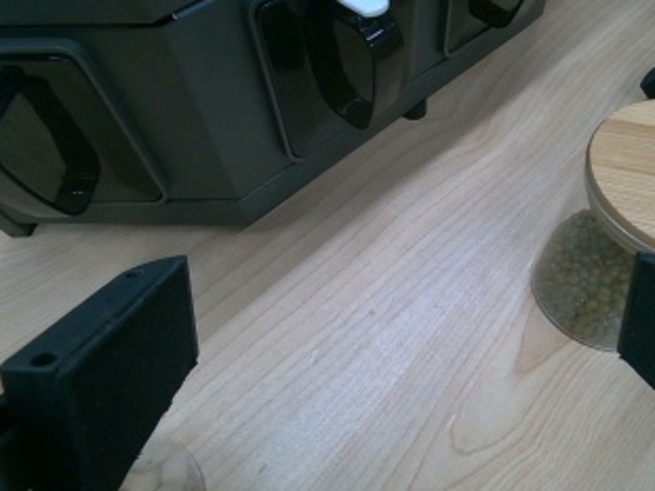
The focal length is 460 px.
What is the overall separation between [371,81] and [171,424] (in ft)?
0.50

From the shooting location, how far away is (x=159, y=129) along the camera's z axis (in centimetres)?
16.3

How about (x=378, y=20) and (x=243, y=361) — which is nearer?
(x=378, y=20)

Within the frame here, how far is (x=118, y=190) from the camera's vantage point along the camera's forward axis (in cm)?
19.2

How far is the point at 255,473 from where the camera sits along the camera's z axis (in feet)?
0.54

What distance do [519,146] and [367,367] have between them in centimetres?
14.0

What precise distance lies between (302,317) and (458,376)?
68 millimetres

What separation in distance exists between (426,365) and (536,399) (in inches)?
1.67

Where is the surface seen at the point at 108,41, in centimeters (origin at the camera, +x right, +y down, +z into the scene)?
(-6.2, -5.8, 13.4)

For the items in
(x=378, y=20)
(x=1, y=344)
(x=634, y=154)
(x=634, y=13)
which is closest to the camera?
(x=634, y=154)

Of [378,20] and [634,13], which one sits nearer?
[378,20]

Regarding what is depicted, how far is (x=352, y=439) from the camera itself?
6.58 inches

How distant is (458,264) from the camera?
200 mm

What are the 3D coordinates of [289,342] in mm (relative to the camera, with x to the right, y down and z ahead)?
(-15, 40, 190)

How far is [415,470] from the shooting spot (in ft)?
0.52

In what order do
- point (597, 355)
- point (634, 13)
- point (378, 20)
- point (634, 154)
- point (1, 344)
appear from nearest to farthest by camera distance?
point (634, 154) → point (378, 20) → point (597, 355) → point (1, 344) → point (634, 13)

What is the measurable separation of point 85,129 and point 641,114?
0.601ft

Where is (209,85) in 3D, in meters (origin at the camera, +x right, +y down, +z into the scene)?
(-0.038, -0.052, 0.150)

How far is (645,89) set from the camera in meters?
0.23

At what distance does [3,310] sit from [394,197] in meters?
0.18

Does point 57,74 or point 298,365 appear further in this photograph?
point 298,365

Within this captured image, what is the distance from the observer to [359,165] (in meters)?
0.23

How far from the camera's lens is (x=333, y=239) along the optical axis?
0.21 meters
